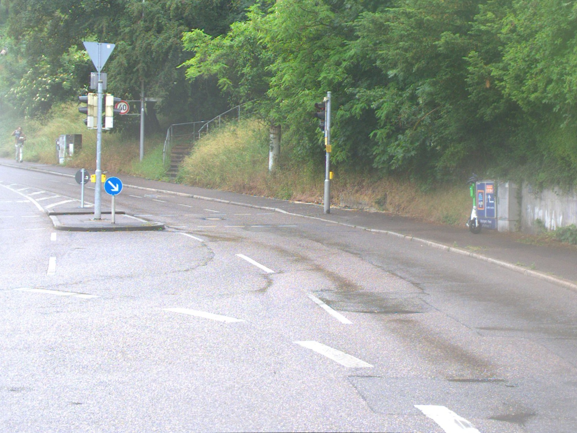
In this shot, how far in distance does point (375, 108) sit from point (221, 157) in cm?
1138

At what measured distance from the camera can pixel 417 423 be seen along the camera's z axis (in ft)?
25.7

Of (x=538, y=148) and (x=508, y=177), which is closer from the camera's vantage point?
(x=538, y=148)

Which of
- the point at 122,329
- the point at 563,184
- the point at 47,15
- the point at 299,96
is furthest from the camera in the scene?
the point at 47,15

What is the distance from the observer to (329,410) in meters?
8.34

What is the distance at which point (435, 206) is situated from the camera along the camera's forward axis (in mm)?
32097

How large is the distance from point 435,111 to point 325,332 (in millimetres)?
19149

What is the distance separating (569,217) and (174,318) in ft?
43.3

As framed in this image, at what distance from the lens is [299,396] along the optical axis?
8.81 metres

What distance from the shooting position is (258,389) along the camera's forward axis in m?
9.10

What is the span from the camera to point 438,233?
26500mm

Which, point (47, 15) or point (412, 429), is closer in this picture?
point (412, 429)

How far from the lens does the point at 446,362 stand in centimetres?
1064

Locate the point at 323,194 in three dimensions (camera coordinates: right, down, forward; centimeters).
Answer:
(108, -68, 3846)

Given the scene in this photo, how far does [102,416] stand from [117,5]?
47.6 metres

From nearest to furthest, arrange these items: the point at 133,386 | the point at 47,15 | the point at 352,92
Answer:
the point at 133,386 < the point at 352,92 < the point at 47,15

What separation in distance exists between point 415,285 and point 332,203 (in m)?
19.6

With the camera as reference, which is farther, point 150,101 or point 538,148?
point 150,101

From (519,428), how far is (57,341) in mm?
5135

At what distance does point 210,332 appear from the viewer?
1213 centimetres

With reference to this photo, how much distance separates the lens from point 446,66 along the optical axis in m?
26.1

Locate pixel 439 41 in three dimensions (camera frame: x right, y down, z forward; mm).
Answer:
(3059, -3506, 24932)

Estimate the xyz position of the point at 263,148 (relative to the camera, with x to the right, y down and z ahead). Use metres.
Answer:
(-0.89, -2.44, 44.28)
